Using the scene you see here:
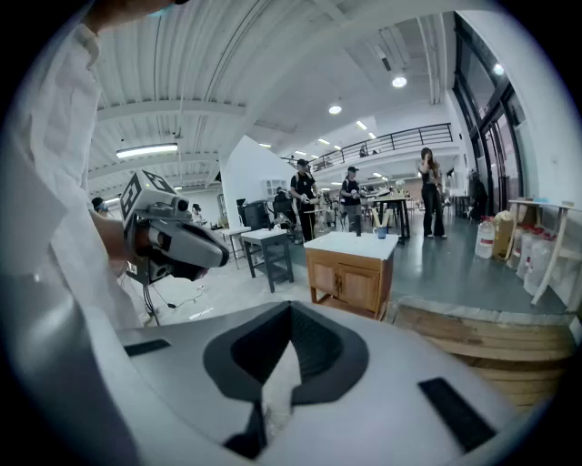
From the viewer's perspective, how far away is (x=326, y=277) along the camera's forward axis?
98.7 cm

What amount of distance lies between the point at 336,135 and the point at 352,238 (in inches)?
347.09

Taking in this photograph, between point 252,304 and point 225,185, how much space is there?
9.351ft

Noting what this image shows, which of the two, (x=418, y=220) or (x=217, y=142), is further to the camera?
(x=418, y=220)

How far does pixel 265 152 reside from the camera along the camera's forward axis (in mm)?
4516

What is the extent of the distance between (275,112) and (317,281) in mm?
8108

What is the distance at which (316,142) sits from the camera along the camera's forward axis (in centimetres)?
795.3

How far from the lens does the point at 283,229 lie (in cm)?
188.3

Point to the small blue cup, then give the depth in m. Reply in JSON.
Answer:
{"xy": [382, 232], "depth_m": 0.874}

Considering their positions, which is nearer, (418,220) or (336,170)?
(418,220)

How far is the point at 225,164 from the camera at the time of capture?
3.04 metres

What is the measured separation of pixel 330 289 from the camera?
3.224ft

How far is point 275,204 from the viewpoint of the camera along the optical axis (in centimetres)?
336.5

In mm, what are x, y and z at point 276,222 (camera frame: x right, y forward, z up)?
(-383, 3135, 275)

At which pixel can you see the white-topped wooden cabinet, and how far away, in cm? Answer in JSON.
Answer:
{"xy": [356, 282], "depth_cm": 79.9}

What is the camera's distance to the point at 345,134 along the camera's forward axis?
6832mm

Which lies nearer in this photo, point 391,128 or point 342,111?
point 391,128

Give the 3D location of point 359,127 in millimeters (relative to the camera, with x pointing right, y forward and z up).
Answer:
(3703, 6092, 5971)

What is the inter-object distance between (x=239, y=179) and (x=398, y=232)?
14.481ft
